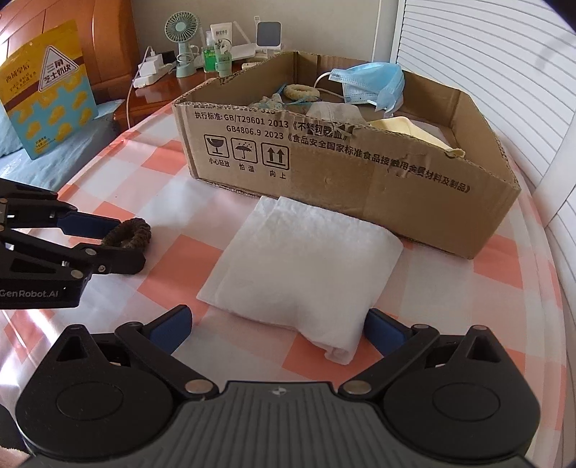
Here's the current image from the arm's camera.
Between the surface at (297, 345) and the surface at (88, 173), the one that lies farther from the camera is the surface at (88, 173).
The camera sees the surface at (475, 346) at a depth of 6.9 centimetres.
Looking at the surface at (79, 311) and the surface at (472, 153), the one further back is the surface at (472, 153).
The depth at the surface at (85, 319) is 15.0 centimetres.
Judging by eye, the surface at (396, 405) is 4.7 centimetres from the camera.
The Euclidean distance from the surface at (297, 345) to the surface at (396, 405) measures 10.1 centimetres.
